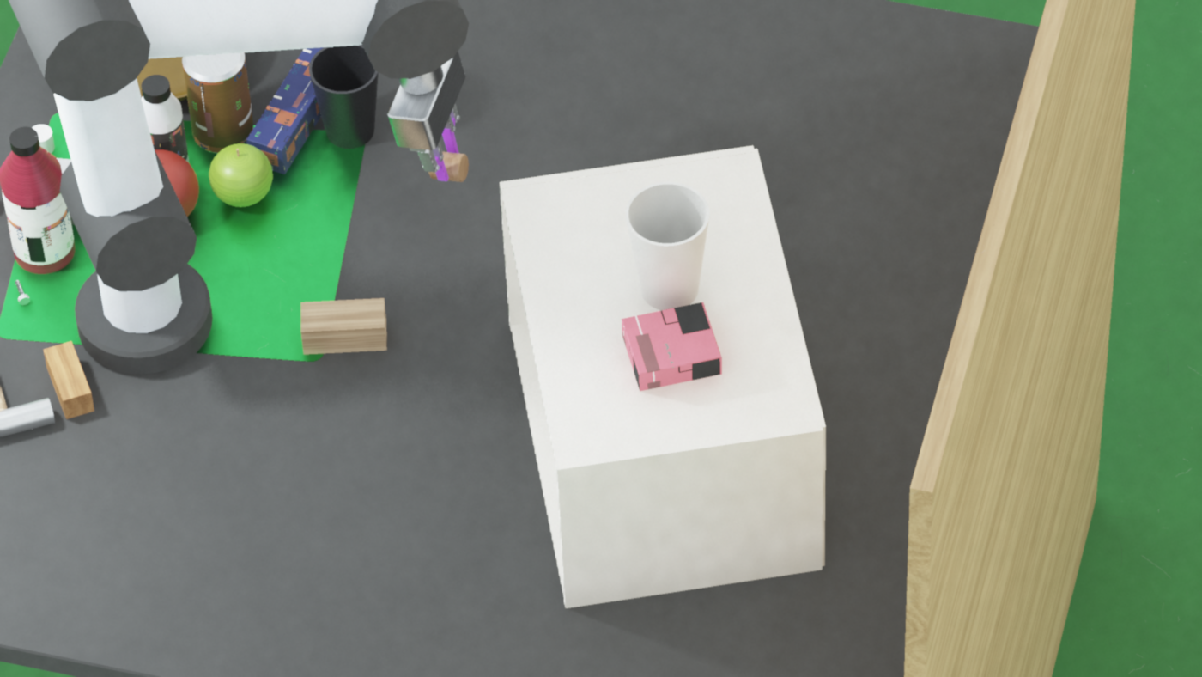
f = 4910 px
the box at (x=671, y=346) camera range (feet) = 15.6
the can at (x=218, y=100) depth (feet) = 17.1
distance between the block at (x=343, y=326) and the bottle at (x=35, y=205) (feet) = 1.1
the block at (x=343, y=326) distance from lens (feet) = 16.6
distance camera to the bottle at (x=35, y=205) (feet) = 16.7
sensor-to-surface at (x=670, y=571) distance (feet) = 15.9
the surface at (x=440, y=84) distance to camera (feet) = 16.5
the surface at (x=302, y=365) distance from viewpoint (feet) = 16.7
